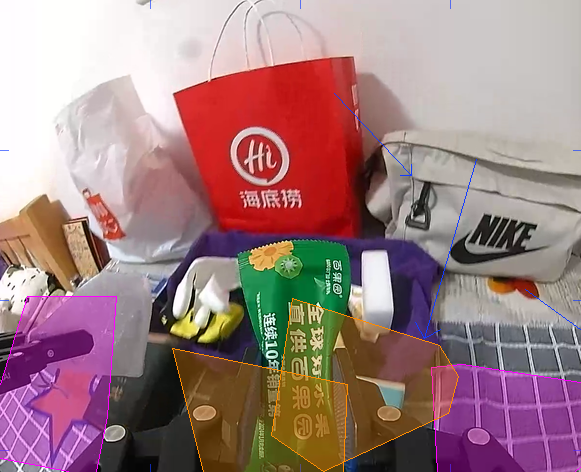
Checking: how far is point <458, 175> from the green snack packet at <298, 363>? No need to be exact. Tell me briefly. Best guess: 316 mm.
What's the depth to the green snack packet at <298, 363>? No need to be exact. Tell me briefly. The camera is 109 mm from the green snack packet at <298, 363>.
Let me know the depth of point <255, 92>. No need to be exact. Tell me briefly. Point <255, 92> sits about 343 mm away.
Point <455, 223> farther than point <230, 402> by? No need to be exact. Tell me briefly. Estimated 254 mm.
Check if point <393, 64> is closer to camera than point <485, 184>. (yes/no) No.
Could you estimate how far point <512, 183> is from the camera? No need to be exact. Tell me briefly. Maybe 293 mm.
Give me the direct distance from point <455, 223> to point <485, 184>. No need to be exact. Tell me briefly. That's roughly 64 mm.
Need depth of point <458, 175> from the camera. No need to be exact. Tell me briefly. 318 mm.
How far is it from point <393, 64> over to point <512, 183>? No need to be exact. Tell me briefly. Approximately 236 mm.
